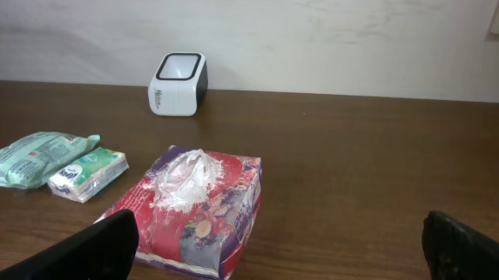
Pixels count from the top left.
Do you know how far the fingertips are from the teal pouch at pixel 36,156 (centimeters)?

Approximately 38.7 cm.

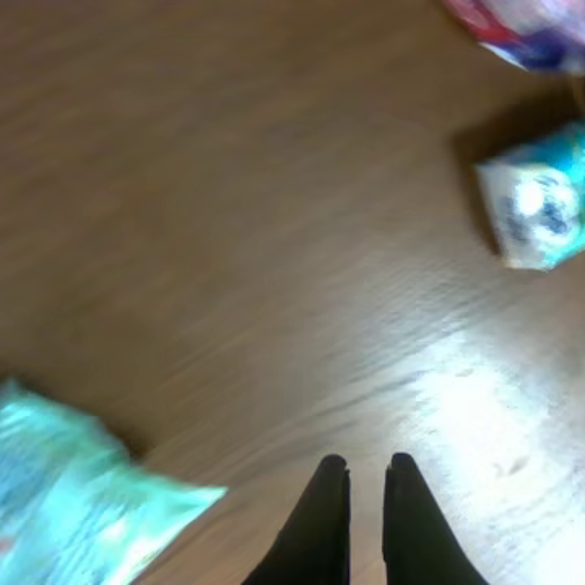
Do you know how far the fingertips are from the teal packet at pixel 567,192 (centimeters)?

Approximately 19.6 cm.

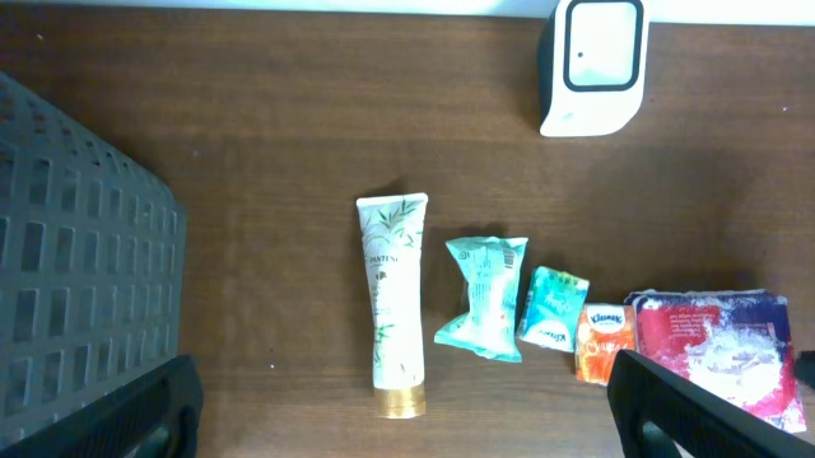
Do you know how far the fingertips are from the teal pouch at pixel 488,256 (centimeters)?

Approximately 31.4 cm.

